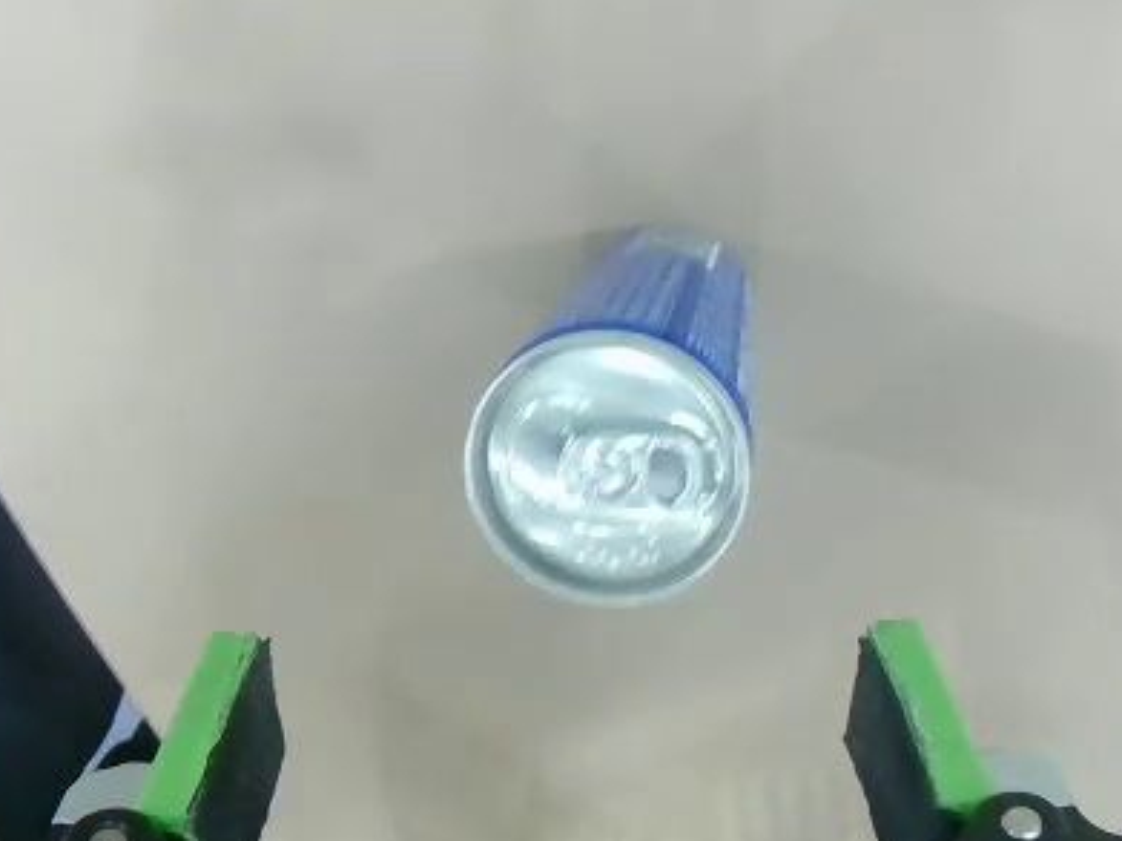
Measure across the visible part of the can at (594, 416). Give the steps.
Real size ≈ 5.0 cm
Edge pixels: (474, 416), (750, 416)
Size in the image = 750 - 474 = 276 px
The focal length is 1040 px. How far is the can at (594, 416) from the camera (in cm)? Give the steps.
Distance = focal length × real size / size in the image = 1040 × 5.0 / 276 = 18.8 cm
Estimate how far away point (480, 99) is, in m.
0.303
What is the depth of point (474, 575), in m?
0.347
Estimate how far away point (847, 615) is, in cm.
32.1
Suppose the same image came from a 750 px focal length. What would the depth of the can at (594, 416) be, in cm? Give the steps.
Distance = focal length × real size / size in the image = 750 × 5.0 / 276 = 13.6 cm
